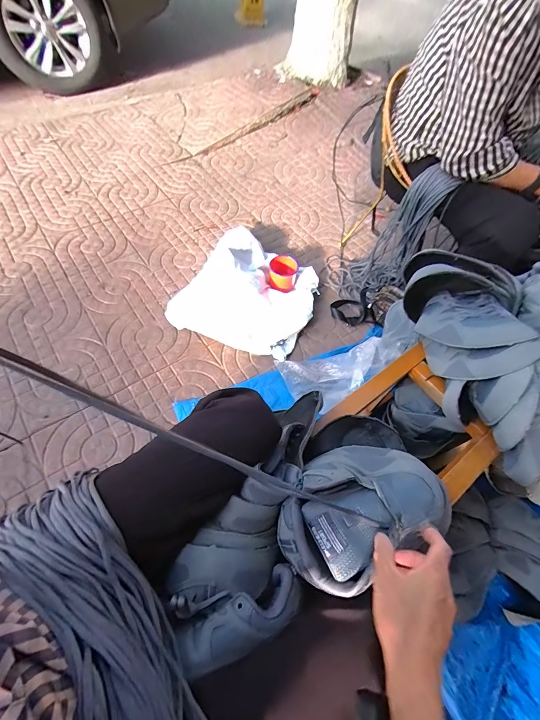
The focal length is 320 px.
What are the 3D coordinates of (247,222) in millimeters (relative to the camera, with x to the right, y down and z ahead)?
(-93, -567, 1307)

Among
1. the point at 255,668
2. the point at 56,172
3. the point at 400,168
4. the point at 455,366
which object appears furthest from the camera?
the point at 56,172

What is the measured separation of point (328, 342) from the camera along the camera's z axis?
40.91 inches

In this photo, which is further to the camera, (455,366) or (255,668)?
(455,366)

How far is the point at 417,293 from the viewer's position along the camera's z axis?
0.571 meters

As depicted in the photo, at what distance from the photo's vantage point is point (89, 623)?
0.959ft

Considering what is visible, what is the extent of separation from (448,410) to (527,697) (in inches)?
24.90

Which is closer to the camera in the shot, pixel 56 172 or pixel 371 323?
pixel 371 323

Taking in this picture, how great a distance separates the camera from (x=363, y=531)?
1.196 feet

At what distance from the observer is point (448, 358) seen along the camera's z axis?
54.1cm

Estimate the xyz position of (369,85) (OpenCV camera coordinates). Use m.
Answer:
(0.595, -1.648, 1.907)

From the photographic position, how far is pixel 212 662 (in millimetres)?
317

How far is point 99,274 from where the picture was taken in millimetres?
1113

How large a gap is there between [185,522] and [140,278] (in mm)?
959

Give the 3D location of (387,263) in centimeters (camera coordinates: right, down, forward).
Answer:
(39.6, -32.4, 106.7)

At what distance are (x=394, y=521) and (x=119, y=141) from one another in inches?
90.44

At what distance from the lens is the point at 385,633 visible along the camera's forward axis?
10.64 inches

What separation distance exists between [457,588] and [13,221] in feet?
5.987

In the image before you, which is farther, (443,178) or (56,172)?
(56,172)

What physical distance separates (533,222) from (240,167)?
129.6cm

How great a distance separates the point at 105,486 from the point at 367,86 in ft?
8.105

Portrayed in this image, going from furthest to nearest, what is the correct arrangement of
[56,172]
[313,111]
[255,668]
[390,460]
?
[313,111] > [56,172] > [390,460] > [255,668]

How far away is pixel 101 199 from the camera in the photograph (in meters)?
1.384
